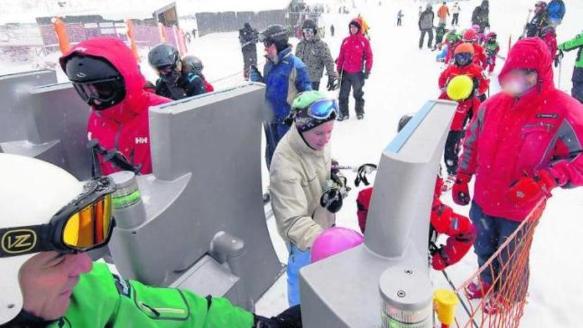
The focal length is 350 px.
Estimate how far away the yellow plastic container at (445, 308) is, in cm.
80.4
